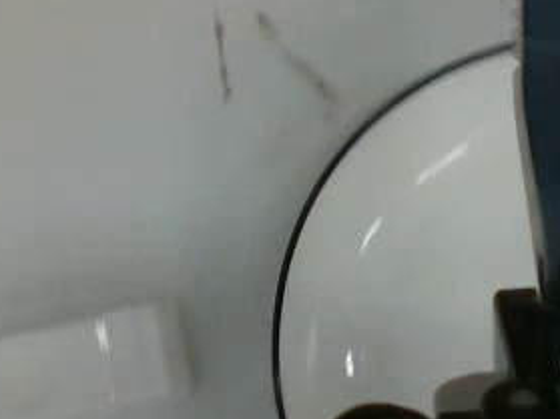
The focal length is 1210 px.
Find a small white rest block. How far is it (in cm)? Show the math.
Pixel: (33, 381)
Endpoints: (64, 326), (85, 412)
Size in the image = √((85 − 64)² + (412 − 326)²) = 89 px
Physical size ≈ 2.9 cm
Depth = focal length × physical size ÷ size in the image = 1210 × 2.9 ÷ 89 = 39.4 cm
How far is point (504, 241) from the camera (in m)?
0.392
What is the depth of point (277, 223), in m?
0.410
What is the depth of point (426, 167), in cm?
39.1
